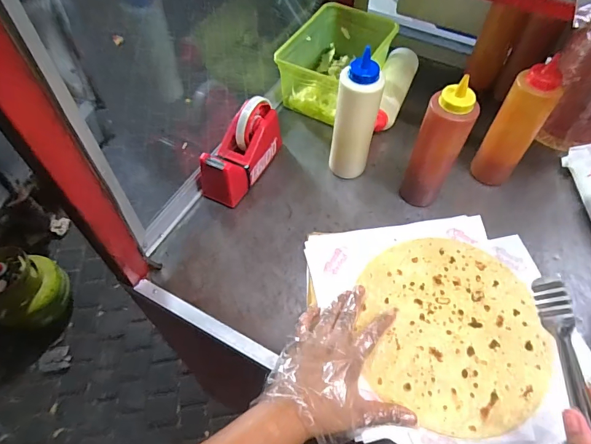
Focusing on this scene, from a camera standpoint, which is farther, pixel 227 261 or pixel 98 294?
pixel 98 294

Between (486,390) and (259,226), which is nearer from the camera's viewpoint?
(486,390)

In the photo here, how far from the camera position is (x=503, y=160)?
60.9cm

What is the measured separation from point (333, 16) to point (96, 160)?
567mm

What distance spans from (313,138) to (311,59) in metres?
0.211

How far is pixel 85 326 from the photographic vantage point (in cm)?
159.3

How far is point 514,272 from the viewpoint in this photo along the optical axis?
545mm

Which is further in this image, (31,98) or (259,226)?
(259,226)

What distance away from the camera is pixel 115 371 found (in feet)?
4.942

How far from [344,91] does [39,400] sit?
1642 millimetres

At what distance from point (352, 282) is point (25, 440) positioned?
153.2 cm

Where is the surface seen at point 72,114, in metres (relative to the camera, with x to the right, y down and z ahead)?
(-0.199, -0.096, 0.357)

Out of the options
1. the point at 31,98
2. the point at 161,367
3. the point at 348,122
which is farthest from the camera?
the point at 161,367

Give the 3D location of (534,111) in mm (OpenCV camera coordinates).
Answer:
(316, -147, 529)

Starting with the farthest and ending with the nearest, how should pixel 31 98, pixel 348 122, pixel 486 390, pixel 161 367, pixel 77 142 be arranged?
pixel 161 367 → pixel 348 122 → pixel 486 390 → pixel 77 142 → pixel 31 98

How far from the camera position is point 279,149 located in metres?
0.682

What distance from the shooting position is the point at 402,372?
1.556ft

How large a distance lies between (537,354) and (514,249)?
14.5cm

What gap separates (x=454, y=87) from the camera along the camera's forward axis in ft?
1.568

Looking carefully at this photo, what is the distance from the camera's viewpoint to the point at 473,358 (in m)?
0.485

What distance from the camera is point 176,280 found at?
552mm

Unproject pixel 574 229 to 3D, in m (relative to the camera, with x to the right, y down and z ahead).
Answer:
(0.430, 0.011, 0.616)

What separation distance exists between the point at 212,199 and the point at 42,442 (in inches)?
54.53
